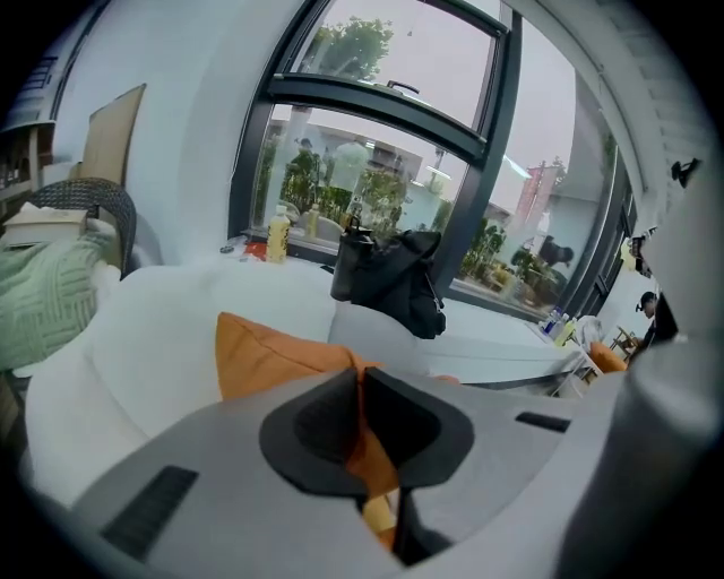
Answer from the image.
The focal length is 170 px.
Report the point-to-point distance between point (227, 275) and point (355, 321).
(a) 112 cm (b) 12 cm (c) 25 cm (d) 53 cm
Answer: c
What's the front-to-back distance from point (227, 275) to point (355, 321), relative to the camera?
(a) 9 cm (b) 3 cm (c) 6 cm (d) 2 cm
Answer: a
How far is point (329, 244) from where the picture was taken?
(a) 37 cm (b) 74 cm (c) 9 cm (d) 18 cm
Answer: b
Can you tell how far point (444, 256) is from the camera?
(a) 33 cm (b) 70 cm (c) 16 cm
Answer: b
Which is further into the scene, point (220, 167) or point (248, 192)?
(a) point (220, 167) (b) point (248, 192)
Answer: b
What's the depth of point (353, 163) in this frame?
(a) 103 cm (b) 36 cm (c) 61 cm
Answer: c
